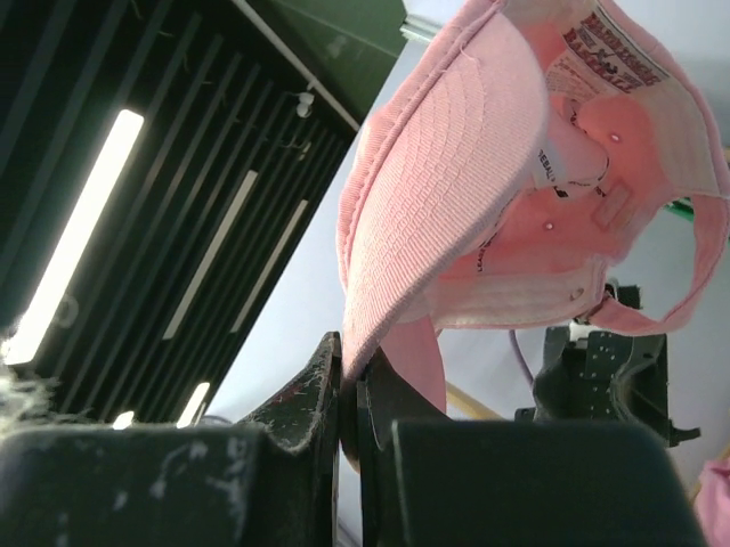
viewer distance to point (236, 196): 99.7 in
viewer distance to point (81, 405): 95.0 in
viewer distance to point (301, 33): 88.7 in
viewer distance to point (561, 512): 1.2 in
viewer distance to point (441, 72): 5.2 in
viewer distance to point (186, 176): 85.6 in
